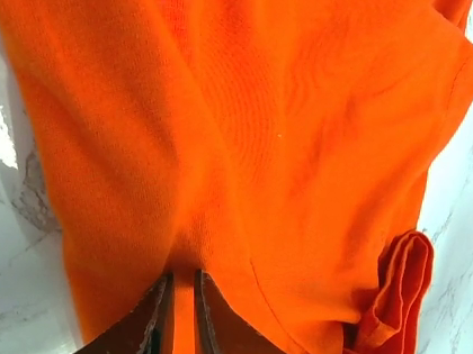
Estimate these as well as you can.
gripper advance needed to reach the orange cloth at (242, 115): 0.045 m.
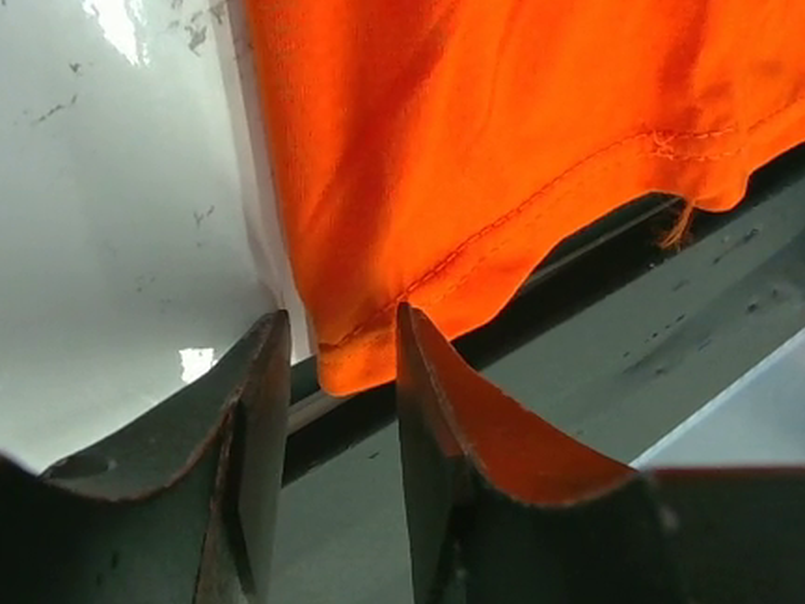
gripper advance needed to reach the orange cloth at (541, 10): 0.046 m.
